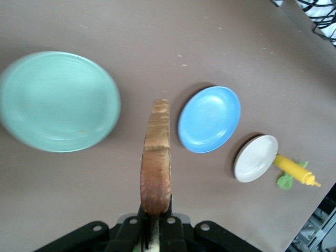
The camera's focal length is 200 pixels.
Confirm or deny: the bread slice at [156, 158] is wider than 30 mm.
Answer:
no
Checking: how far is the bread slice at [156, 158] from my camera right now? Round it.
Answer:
0.13 m
